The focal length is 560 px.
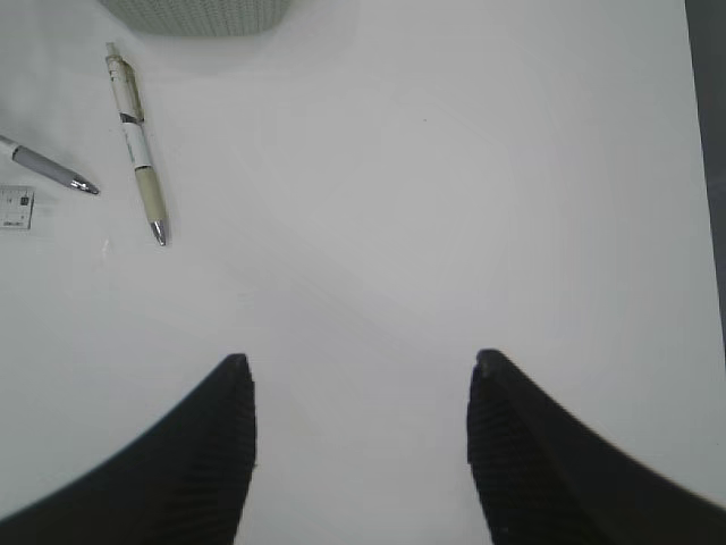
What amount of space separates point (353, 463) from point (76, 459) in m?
0.181

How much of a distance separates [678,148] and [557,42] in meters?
0.127

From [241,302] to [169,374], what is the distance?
0.218 ft

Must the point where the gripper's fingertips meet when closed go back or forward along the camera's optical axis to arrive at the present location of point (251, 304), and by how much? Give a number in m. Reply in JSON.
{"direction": "forward", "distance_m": 0.270}

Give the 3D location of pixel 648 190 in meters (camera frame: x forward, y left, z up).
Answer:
(0.436, -0.219, 0.047)

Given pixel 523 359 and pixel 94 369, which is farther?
pixel 523 359

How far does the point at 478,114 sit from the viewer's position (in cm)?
42.9

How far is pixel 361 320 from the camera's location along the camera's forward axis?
39.8 centimetres

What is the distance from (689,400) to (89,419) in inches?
16.75

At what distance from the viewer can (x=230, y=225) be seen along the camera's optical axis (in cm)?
39.7

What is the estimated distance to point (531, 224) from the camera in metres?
0.422

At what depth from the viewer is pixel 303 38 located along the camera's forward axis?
1.384 ft

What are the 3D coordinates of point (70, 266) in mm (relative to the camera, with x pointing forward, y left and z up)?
(381, 200, -11)

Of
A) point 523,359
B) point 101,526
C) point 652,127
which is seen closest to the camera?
point 101,526

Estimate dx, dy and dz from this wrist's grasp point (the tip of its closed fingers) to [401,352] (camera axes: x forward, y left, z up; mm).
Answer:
(278, -26, -48)

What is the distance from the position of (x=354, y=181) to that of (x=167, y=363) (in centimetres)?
18.3

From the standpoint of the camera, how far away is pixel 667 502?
0.219 ft

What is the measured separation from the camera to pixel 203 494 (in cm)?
8.5

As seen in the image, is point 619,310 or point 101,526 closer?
point 101,526

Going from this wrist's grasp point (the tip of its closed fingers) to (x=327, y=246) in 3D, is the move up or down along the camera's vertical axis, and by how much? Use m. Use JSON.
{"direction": "up", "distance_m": 0.028}

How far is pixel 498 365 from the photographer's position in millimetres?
109

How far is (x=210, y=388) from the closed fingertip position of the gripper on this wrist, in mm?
34

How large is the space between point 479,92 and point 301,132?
0.141 metres

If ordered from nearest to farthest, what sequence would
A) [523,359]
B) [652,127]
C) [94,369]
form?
[94,369] → [523,359] → [652,127]

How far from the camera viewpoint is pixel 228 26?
39.2 cm

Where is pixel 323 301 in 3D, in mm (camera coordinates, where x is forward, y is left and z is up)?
(397, 30, -36)

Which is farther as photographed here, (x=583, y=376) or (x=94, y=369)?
(x=583, y=376)
